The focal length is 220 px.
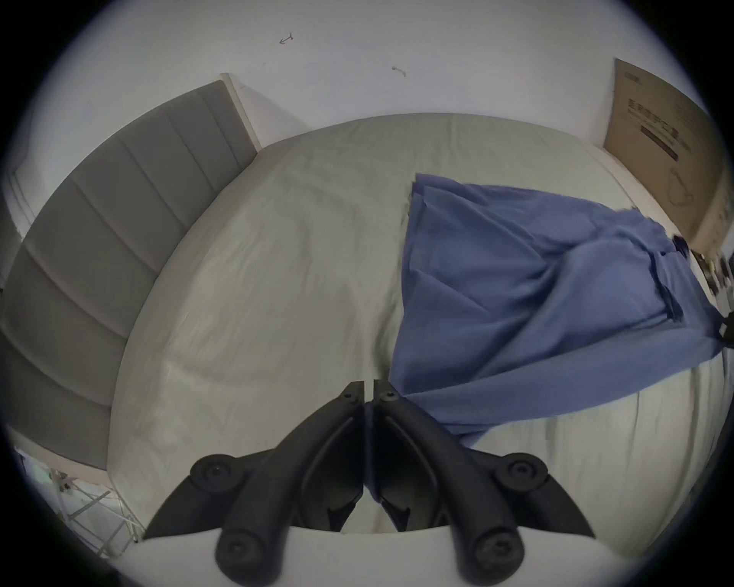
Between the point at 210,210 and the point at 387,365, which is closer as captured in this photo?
the point at 387,365

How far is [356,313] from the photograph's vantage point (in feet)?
0.632

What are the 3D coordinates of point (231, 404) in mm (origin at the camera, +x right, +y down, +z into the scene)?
(-130, 106, 165)

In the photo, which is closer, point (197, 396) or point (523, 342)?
point (523, 342)

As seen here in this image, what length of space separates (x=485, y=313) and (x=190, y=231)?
0.604 metres

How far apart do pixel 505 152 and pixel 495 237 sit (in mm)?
311

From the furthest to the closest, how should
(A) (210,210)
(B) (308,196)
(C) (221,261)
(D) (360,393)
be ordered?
(A) (210,210) > (B) (308,196) > (C) (221,261) > (D) (360,393)

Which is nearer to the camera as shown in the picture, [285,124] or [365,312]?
[365,312]

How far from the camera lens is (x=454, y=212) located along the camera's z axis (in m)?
0.221

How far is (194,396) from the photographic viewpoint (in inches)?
6.84

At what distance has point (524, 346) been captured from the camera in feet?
0.416

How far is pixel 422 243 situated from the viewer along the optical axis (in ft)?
0.678

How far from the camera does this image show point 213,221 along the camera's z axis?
1.258 feet

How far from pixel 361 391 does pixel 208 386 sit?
7.56 inches

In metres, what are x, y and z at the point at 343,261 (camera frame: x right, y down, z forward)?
(-0.025, -0.036, 0.230)

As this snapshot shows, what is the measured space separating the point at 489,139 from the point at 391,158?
10.22 inches

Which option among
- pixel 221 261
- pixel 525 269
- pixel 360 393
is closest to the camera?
pixel 360 393

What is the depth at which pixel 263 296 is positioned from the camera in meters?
0.227

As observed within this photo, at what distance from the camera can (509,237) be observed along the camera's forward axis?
0.185 meters

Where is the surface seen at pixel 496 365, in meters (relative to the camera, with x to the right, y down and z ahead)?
(0.090, 0.049, 0.129)

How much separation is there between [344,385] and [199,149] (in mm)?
709

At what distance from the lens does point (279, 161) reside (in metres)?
0.491

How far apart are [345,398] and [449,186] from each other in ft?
0.906
